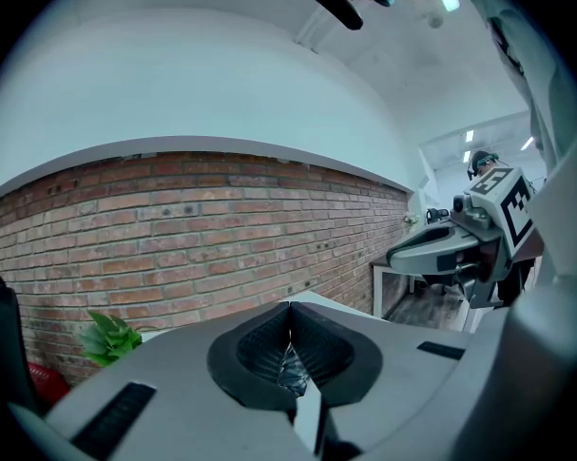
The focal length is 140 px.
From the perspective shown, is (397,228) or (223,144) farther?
(397,228)

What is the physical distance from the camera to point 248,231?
623 millimetres

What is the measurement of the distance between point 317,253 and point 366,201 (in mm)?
728

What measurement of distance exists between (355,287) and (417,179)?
2.047m

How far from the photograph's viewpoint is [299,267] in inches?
29.19

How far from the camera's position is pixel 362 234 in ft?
3.511

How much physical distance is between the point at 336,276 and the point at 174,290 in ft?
2.847

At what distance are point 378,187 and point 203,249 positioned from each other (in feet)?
5.231

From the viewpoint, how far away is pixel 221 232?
0.567 metres

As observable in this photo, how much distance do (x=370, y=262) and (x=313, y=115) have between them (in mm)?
1156

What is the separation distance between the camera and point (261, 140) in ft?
1.753

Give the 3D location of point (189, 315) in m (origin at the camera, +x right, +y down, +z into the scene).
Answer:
(-0.410, 0.349, 0.472)

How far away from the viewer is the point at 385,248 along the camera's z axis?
1.283 m

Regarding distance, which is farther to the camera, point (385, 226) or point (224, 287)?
point (385, 226)

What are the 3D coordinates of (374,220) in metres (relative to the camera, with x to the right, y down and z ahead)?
(0.779, -0.099, 1.196)

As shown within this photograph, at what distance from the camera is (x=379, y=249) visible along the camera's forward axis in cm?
121.3

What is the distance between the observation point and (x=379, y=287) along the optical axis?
1057 millimetres

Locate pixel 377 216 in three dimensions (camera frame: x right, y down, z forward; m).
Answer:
(0.853, -0.140, 1.242)

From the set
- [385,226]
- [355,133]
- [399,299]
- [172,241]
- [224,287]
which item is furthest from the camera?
[399,299]

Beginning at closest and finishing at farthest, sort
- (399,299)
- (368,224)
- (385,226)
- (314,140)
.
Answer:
1. (314,140)
2. (368,224)
3. (385,226)
4. (399,299)

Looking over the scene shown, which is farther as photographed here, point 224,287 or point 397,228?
point 397,228

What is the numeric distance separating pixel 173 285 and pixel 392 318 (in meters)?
1.828

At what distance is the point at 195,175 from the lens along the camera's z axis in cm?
52.4
